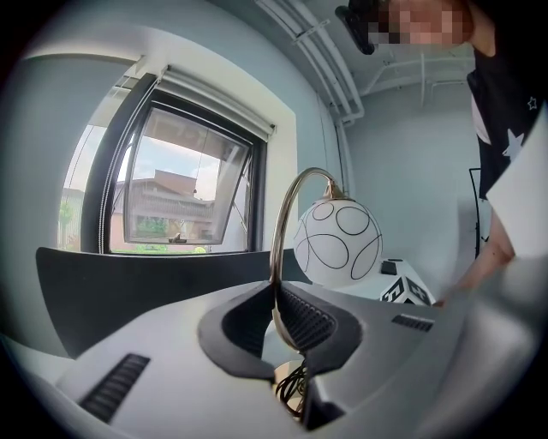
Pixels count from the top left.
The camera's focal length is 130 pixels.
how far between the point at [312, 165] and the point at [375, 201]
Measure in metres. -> Approximately 1.245 m
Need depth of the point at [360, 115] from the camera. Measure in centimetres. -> Approximately 133.0 cm
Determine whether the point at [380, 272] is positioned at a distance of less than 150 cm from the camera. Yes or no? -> Yes
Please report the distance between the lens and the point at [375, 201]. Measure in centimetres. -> Approximately 140.4 cm
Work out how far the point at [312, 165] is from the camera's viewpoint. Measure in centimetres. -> Approximately 75.8 cm
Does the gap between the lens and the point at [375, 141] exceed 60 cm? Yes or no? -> Yes
